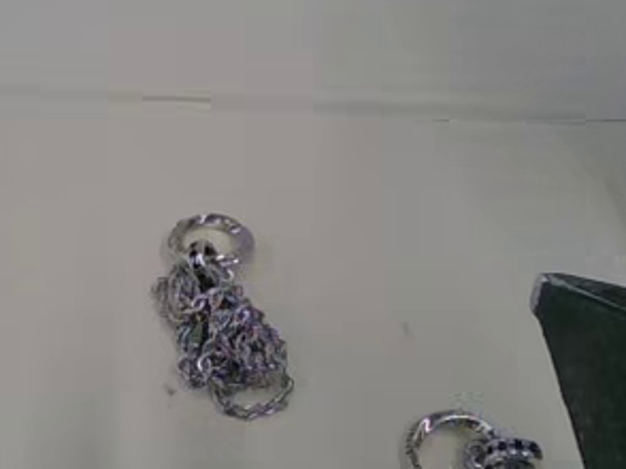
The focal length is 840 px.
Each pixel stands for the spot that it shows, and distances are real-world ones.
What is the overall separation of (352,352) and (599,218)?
8.0 cm

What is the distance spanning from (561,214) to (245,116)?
0.310ft

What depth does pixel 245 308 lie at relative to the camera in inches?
8.00

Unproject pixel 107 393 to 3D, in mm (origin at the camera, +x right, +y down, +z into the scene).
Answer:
(-48, 37, 192)

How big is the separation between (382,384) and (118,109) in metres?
0.118

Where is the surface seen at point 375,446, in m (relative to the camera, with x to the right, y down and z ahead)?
(0.013, 0.048, 0.194)

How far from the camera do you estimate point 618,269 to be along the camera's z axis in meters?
0.228

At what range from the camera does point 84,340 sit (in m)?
0.201

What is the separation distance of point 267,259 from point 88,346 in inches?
2.09

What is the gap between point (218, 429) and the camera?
0.191 m

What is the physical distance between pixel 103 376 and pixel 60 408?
0.042ft

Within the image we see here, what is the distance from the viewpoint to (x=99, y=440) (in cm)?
18.4

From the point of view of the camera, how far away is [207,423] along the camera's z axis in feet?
0.629

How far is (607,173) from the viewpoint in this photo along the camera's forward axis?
0.252 m

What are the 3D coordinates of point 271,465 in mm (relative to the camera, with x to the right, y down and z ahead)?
(-10, 51, 188)

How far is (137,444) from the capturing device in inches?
7.29

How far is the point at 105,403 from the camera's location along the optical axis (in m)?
0.190
